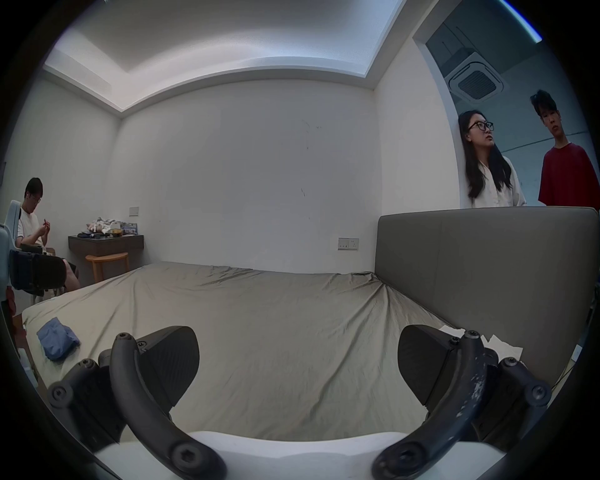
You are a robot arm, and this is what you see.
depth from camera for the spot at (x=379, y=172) It's about 138.9 centimeters away.
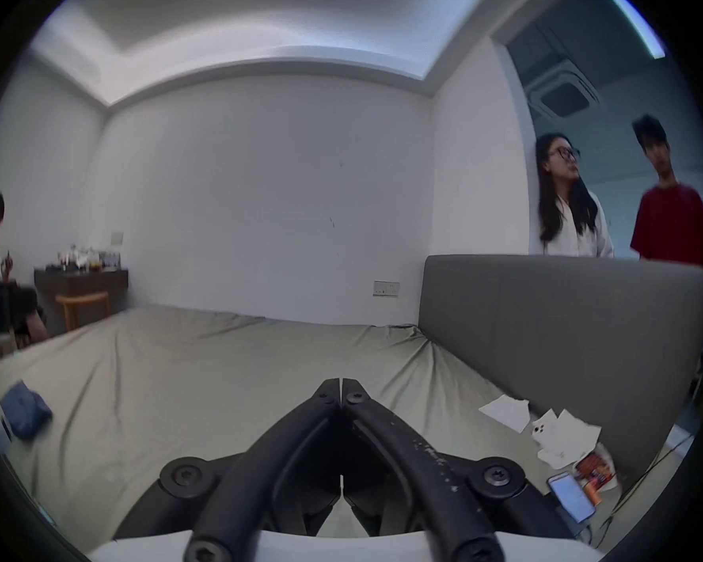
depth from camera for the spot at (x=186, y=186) It's about 121.8 centimeters away.
